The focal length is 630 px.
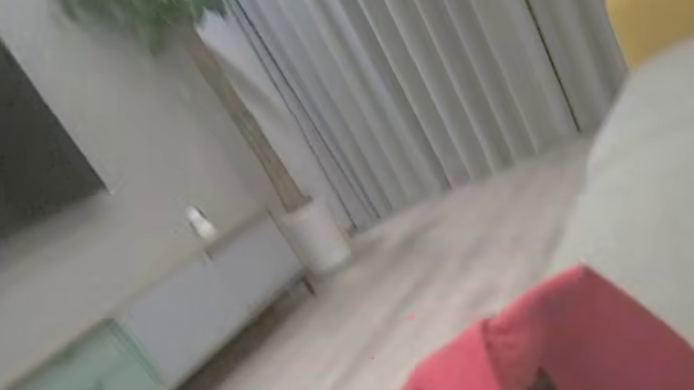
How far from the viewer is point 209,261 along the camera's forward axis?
2.866 meters

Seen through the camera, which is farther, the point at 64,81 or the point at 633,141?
the point at 64,81

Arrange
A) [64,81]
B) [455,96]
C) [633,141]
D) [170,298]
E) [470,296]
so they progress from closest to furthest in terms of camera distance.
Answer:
[633,141], [470,296], [170,298], [64,81], [455,96]

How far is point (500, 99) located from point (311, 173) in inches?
50.61

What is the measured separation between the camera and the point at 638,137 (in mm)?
1413

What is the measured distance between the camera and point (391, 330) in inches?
86.76

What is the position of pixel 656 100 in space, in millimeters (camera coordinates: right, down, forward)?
(814, -267, 1642)

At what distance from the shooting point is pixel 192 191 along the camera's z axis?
349.5 cm

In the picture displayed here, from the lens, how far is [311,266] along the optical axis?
350.4cm

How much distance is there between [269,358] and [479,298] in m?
1.056

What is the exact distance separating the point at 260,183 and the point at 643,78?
7.698ft

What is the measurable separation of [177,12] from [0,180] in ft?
4.181

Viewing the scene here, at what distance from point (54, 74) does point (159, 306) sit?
119.1 centimetres

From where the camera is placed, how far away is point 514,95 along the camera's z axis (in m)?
3.614

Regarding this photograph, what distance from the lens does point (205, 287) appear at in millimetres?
2800

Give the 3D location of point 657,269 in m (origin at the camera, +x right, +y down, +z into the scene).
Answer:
(0.374, 0.081, 0.716)

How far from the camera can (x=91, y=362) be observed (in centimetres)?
232.0

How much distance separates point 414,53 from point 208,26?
45.45 inches

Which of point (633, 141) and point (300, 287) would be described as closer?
point (633, 141)

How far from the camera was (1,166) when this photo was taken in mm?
2730

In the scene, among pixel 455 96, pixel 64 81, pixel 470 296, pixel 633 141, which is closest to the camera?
pixel 633 141

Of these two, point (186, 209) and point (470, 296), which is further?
point (186, 209)

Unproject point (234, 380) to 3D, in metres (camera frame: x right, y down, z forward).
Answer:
(-0.463, 0.758, 2.655)
